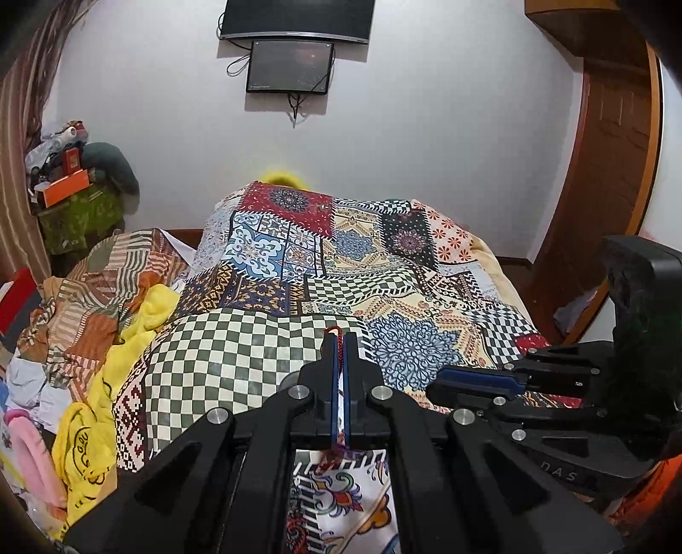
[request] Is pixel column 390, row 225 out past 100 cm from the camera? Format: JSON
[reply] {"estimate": false}
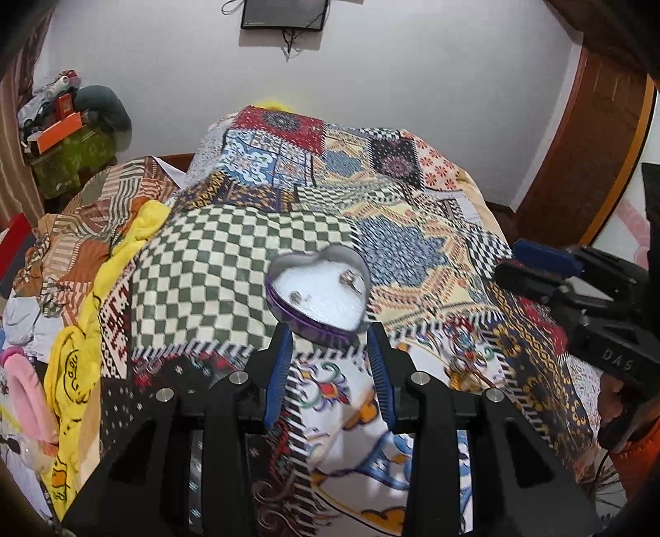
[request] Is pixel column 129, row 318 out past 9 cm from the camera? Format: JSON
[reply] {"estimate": true}
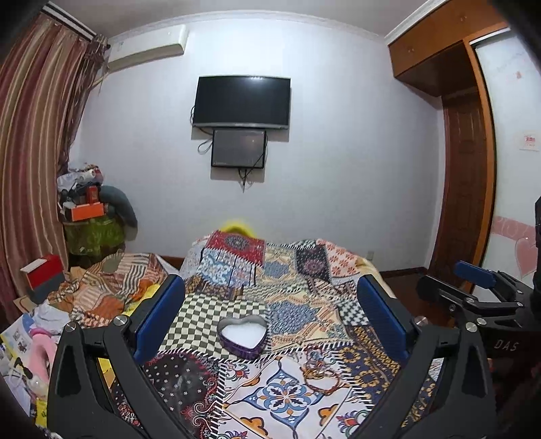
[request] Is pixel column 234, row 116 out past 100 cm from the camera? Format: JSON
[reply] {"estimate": true}
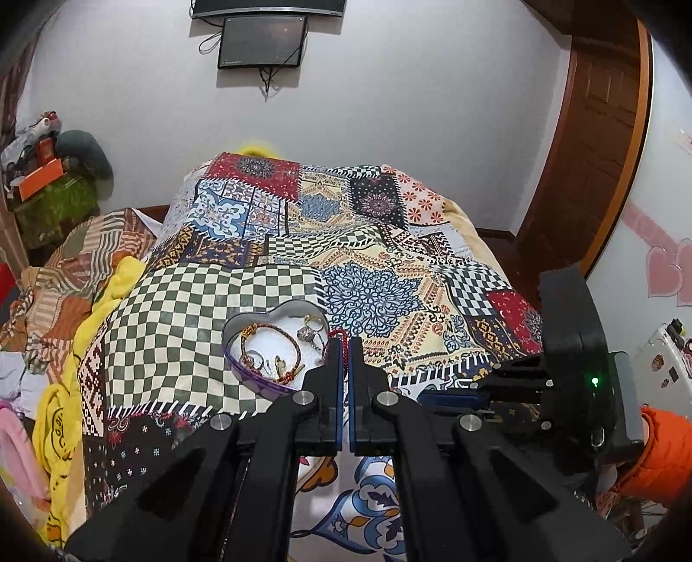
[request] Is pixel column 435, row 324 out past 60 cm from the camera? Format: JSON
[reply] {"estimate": false}
